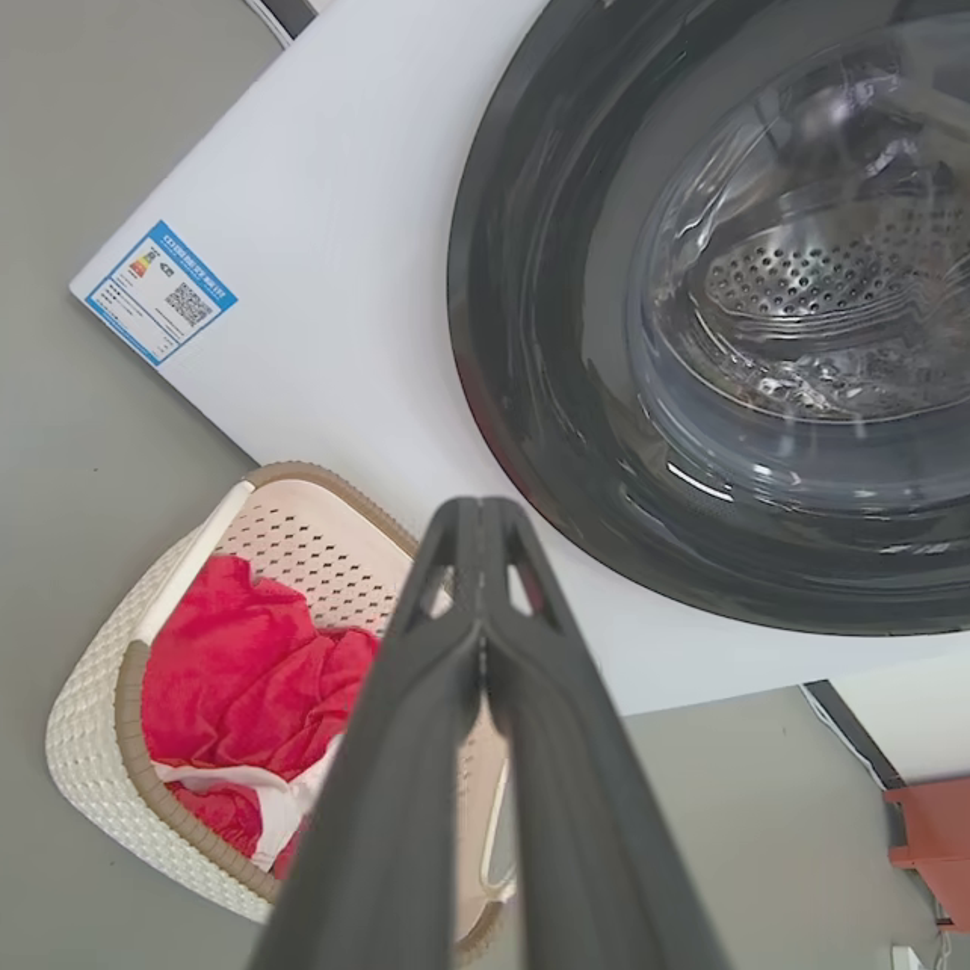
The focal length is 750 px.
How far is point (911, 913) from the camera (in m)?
1.619
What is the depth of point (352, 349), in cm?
50.3
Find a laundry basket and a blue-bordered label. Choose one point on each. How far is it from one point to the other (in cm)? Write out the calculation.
Laundry basket: pixel (293, 520), depth: about 52.4 cm
Blue-bordered label: pixel (160, 298), depth: about 51.9 cm
Gap across the image: about 18.2 cm
Depth gap = 52.4 - 51.9 = 0.5 cm
Total distance = sqrt(gap across the image^2 + depth gap^2) = sqrt(18.2^2 + 0.5^2) = 18.2 cm
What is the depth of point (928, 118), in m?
0.363
